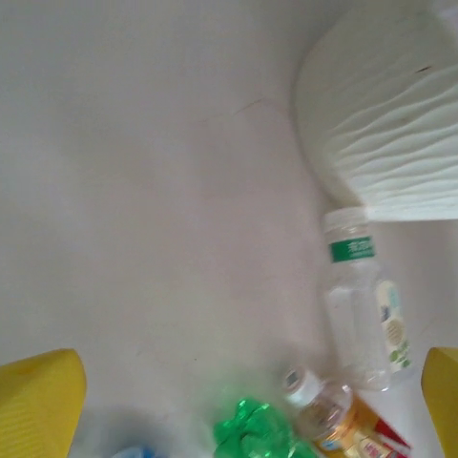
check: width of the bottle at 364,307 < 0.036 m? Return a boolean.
False
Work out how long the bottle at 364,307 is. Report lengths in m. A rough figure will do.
About 0.16 m.
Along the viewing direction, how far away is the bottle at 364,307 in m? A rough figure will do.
About 0.33 m.
